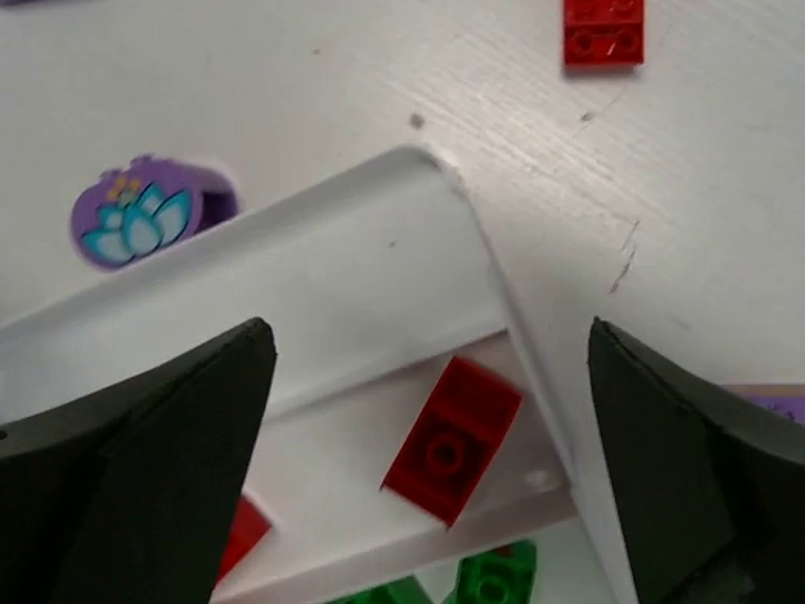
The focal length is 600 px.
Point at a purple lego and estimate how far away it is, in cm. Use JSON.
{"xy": [154, 204], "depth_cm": 25.1}
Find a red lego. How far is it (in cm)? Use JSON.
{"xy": [457, 434], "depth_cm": 22.9}
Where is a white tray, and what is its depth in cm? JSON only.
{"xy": [371, 273], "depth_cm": 27.0}
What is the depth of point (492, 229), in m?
0.26
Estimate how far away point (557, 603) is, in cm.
26.7
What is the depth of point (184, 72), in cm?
27.8
